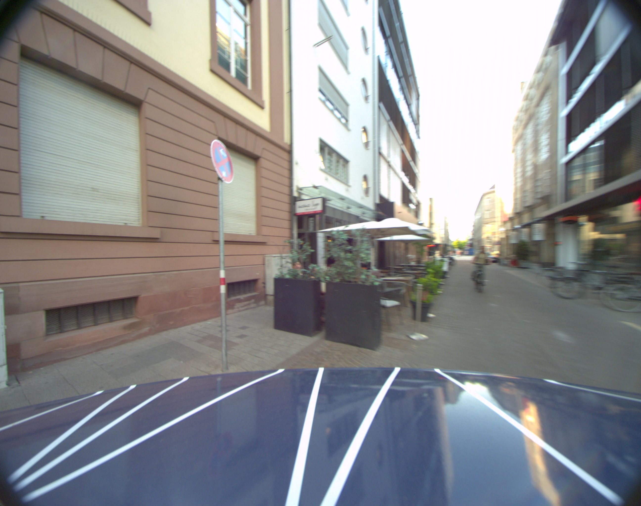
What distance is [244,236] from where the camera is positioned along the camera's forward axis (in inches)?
234

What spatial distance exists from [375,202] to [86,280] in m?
13.5

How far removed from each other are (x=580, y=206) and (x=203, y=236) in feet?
59.5

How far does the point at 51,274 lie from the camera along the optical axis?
2.99 meters

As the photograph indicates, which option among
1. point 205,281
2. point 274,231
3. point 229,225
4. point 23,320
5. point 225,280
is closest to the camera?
point 23,320

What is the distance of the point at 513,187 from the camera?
109 feet

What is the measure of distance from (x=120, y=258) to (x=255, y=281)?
285 centimetres

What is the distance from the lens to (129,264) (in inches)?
146

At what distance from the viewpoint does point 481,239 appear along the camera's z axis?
79773mm

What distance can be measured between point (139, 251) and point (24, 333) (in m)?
1.58

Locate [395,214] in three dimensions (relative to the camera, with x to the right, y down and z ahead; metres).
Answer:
(4.61, -2.54, 14.10)

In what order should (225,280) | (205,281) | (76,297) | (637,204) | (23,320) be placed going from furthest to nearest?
(637,204) → (225,280) → (205,281) → (76,297) → (23,320)

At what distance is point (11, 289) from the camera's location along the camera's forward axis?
2733mm

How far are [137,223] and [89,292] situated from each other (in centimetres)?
126

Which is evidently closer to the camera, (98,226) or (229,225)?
(98,226)

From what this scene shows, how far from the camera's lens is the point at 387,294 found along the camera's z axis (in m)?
5.76

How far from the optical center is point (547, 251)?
740 inches

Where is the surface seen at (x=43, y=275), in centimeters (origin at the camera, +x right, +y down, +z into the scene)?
(-362, 25, 293)

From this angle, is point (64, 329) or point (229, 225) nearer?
point (64, 329)

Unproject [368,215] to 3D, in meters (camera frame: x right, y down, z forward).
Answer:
(2.77, -2.42, 13.46)

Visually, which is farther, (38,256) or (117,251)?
(117,251)

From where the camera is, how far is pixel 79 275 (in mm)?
3217

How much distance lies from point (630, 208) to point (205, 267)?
1738 centimetres
